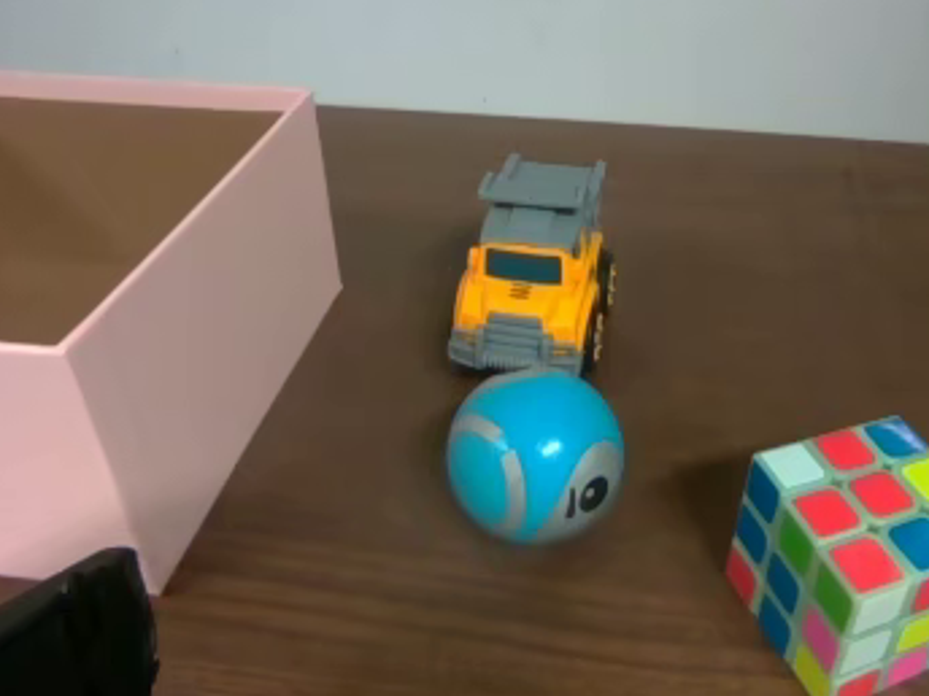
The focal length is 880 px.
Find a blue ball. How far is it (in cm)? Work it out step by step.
Pixel: (536, 438)
Edge pixels: (449, 457), (622, 457)
Apparent span = 622 - 449 = 173 px
Physical span ~ 5.7 cm
Depth = focal length * physical span / apparent span = 880 * 5.7 / 173 = 29.0 cm
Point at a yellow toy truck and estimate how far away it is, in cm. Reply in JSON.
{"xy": [536, 295], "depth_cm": 36.0}
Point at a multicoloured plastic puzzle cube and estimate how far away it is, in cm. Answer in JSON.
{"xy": [870, 548], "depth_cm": 23.8}
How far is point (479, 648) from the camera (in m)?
0.273
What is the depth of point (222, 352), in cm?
31.5
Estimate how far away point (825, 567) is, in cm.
23.8
